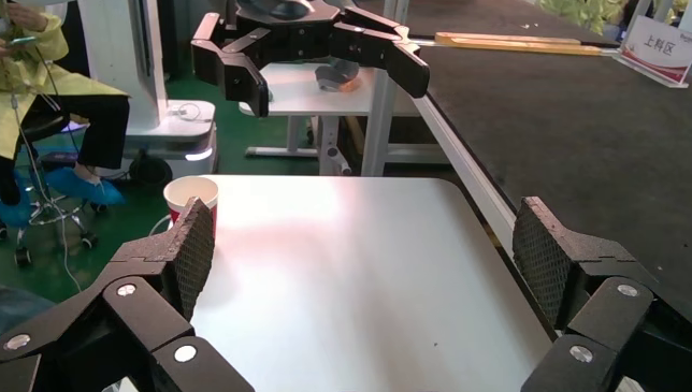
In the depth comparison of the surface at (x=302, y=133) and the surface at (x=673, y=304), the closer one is the surface at (x=673, y=304).
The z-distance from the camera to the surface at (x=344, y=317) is 70 cm.
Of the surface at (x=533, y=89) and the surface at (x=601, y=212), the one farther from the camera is the surface at (x=533, y=89).
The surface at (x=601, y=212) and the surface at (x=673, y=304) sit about 52 cm from each other.
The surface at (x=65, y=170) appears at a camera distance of 185 cm.
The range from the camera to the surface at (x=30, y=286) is 171 cm.
